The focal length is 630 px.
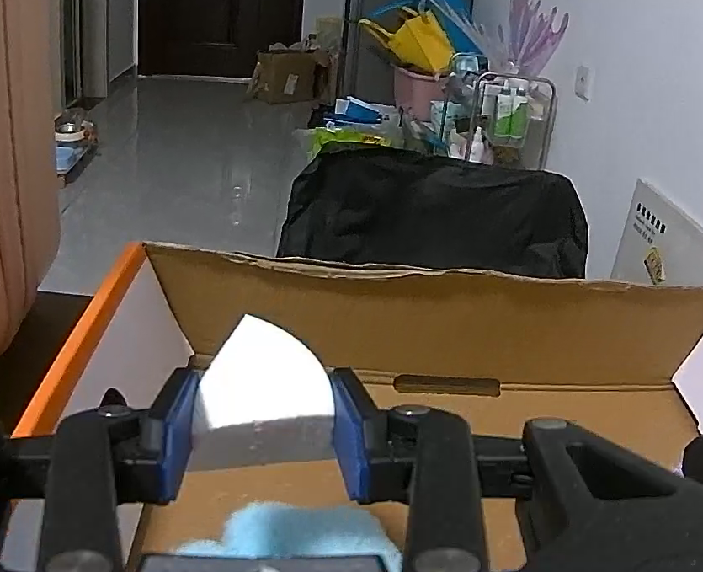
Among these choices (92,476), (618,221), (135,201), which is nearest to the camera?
(92,476)

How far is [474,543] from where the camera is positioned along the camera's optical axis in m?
0.069

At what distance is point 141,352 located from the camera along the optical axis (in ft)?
0.860

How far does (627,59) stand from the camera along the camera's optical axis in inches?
52.35

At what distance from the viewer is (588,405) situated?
13.02 inches

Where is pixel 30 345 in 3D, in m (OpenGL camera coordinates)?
(-0.174, -0.036, -0.314)

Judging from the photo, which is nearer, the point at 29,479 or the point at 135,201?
the point at 29,479

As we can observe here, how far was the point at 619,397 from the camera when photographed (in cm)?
33.8

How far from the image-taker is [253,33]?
423.4 cm

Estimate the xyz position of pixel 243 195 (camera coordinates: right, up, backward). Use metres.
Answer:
(-0.442, 0.370, -2.553)

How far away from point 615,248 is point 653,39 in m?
0.487

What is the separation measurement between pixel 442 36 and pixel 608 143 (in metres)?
1.040

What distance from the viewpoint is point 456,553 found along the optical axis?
0.220 feet

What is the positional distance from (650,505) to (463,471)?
2.8cm

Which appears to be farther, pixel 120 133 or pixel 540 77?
pixel 120 133

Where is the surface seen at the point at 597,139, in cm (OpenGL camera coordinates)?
(64.1, 36.0, -150.7)

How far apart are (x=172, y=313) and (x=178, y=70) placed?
447.0cm

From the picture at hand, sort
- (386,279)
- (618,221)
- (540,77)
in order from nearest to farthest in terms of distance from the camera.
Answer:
(386,279) → (618,221) → (540,77)

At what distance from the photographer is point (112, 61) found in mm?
3736

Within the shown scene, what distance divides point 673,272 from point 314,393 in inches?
46.65

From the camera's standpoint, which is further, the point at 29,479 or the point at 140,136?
the point at 140,136

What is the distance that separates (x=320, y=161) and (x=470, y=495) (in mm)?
956

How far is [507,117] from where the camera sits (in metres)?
1.664
